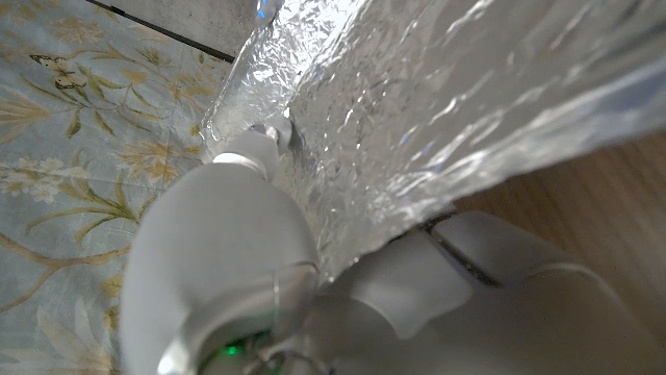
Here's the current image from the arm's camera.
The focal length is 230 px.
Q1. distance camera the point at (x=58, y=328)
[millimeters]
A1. 274

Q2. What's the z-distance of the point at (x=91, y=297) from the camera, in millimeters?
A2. 303

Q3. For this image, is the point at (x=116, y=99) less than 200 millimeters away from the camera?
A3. No

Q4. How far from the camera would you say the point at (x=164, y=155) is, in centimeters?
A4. 46.3

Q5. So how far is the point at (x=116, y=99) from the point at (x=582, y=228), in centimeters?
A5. 68.0

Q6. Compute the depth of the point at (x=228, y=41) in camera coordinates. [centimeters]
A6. 75.4

